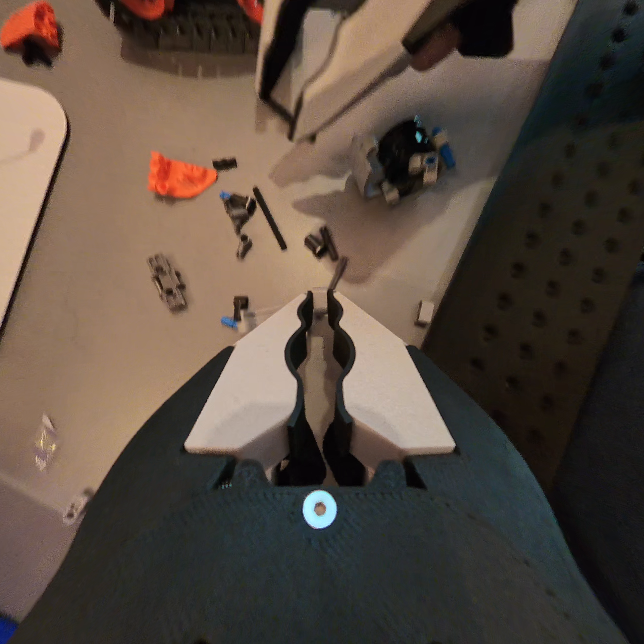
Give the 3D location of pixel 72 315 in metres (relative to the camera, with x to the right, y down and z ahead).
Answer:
(-0.164, -0.004, 0.177)

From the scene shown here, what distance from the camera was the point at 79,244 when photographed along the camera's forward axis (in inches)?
7.13

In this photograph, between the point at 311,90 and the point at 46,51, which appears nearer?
the point at 311,90

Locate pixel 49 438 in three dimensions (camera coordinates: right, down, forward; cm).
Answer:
(-17.3, 7.4, 17.1)

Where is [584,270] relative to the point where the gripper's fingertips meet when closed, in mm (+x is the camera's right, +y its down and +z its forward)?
(160, -16, 13)

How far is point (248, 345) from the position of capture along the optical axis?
0.312ft

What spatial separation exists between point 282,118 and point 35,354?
9.02 inches

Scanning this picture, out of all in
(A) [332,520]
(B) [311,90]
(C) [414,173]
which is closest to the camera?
(A) [332,520]

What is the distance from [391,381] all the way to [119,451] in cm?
18.6

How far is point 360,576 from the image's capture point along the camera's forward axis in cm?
4.2

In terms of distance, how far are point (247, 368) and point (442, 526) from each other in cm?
6.2

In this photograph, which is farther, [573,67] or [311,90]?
[573,67]

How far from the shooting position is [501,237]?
0.168 metres

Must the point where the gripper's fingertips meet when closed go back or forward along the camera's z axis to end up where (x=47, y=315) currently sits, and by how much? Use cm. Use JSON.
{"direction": "forward", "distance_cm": 2.5}

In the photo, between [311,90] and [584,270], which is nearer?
[311,90]

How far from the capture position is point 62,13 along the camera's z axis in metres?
0.193

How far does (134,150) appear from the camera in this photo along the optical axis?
187 mm

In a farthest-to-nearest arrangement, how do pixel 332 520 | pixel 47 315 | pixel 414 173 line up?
1. pixel 47 315
2. pixel 414 173
3. pixel 332 520

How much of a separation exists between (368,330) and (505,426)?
119 millimetres

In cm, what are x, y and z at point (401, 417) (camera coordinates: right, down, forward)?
(2.1, 2.5, 7.0)

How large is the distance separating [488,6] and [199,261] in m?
0.188

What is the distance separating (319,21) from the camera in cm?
19.8

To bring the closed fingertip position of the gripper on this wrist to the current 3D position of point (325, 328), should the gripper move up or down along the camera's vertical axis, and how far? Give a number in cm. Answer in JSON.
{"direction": "down", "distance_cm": 2.0}

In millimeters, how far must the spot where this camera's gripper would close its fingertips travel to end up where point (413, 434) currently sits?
98

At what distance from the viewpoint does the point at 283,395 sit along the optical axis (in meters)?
0.076

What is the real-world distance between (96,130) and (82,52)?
0.060 metres

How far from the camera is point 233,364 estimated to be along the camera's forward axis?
0.286ft
